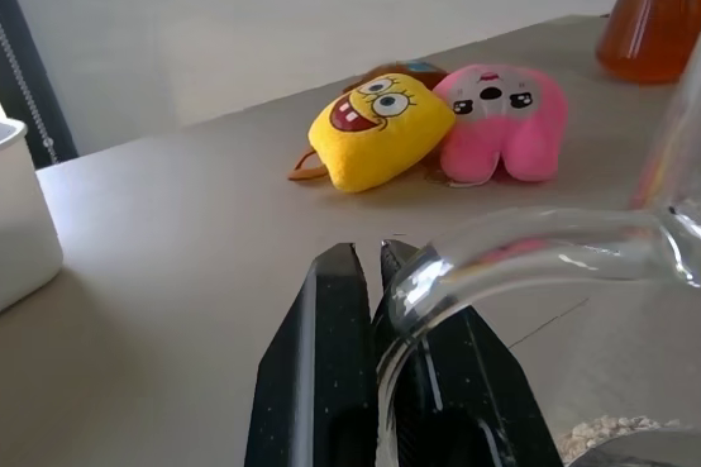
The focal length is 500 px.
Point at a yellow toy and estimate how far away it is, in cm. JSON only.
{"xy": [381, 127], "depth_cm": 31.6}
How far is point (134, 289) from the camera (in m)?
0.281
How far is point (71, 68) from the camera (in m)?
0.571
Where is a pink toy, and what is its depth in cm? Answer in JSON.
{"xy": [510, 108], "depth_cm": 31.8}
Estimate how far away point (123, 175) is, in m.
0.413
